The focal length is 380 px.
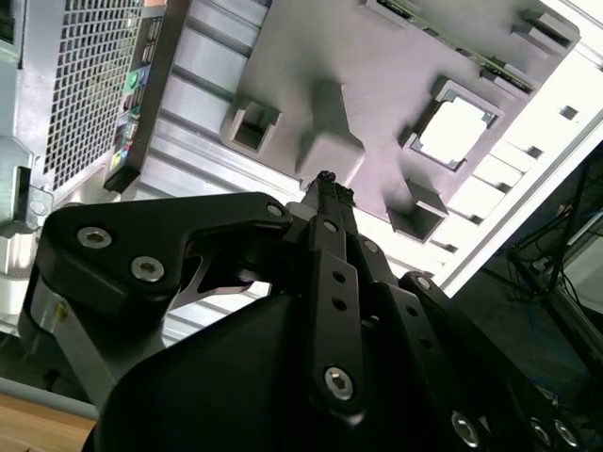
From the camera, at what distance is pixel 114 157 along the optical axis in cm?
29.9

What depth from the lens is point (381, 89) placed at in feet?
0.994

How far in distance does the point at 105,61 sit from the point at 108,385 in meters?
0.212

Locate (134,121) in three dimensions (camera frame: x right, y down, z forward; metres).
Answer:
(-0.135, -0.083, 0.303)

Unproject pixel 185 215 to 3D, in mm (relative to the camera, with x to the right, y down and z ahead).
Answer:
(-28, -2, 93)

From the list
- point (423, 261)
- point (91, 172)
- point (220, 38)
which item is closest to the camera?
point (91, 172)

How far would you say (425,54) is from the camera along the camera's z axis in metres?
0.288

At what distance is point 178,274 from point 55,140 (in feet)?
0.565

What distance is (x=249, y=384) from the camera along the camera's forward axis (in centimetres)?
6.3

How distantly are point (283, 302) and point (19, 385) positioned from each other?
1.016 meters

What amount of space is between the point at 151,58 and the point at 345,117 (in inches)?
6.60

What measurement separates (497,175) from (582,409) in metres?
2.198

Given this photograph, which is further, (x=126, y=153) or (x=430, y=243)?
(x=430, y=243)

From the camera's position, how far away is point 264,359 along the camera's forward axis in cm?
6.9

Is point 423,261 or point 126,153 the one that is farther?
point 423,261

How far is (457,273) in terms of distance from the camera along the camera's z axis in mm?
407

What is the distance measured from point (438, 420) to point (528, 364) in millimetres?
2037

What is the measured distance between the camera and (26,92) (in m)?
0.157

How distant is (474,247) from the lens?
38.9 cm

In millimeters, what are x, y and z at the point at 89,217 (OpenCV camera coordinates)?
(-44, -1, 78)

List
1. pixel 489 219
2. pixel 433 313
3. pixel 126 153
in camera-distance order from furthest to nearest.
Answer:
pixel 489 219 > pixel 126 153 > pixel 433 313

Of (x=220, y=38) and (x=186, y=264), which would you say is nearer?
(x=186, y=264)

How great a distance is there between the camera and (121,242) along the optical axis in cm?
7.6
